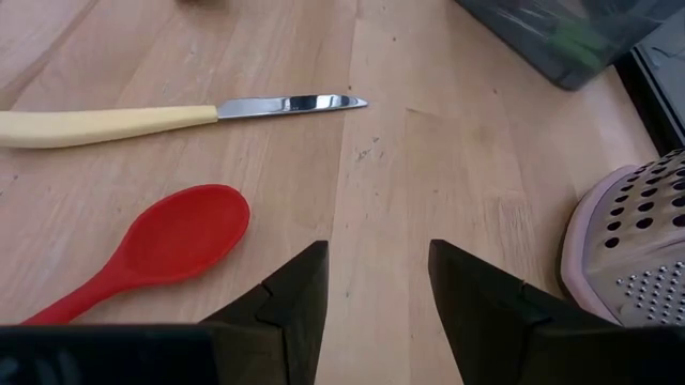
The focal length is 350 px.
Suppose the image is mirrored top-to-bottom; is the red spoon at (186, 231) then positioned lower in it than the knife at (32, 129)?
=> No.
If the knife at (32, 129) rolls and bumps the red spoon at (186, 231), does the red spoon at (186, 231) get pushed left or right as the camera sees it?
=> Right.
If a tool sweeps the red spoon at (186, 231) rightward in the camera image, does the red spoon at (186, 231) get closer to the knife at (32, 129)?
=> No.
